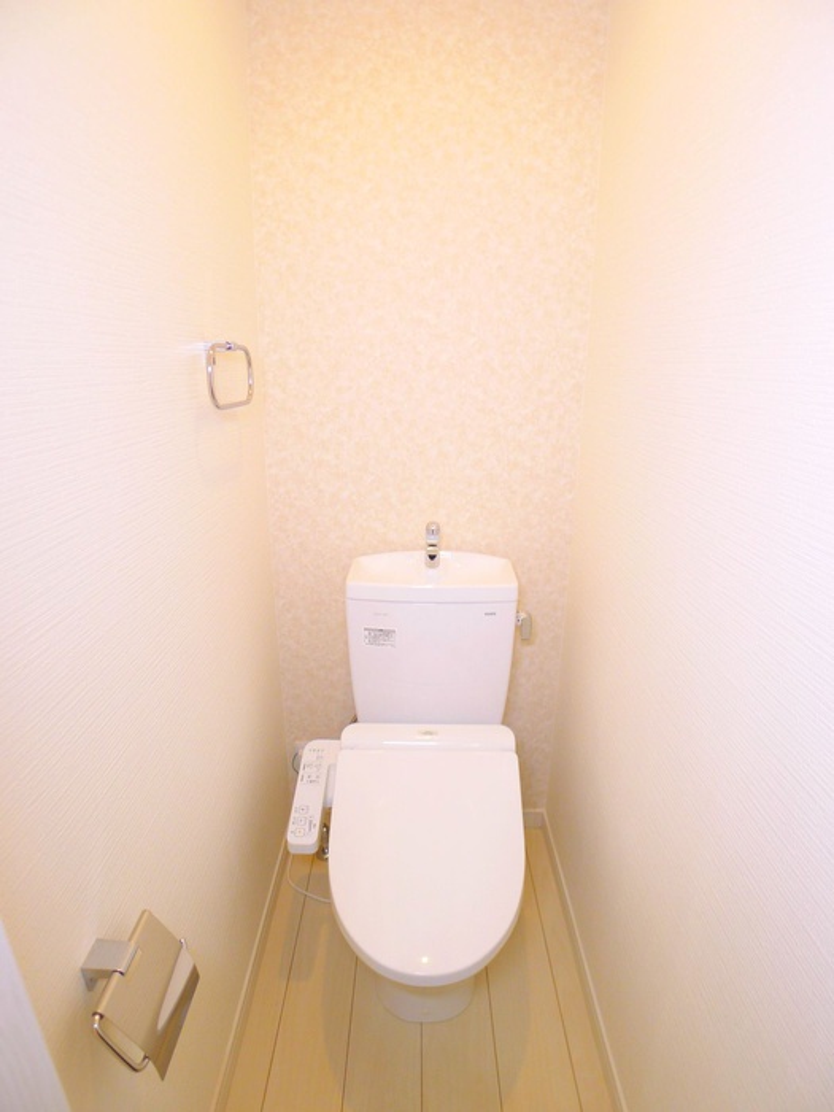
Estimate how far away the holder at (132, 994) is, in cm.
86.5
